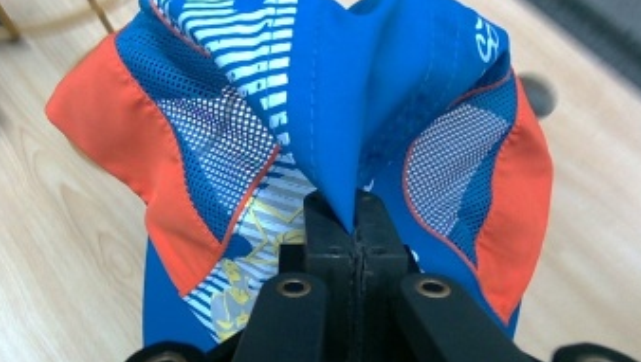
Q: Depth to the cap located at (x=349, y=218), please.
A: 92 mm.
Q: Please report how much more distance separates the camera from the spot at (x=575, y=6) than from the spot at (x=105, y=196).
A: 920 mm.
Q: I need to know: is the spot at (x=143, y=108) nearer the camera than the spot at (x=12, y=277) is? (Y/N)
A: Y.
Q: Does the gap between the lens and the spot at (x=86, y=165) exceed 200 mm? (Y/N)
A: Y.
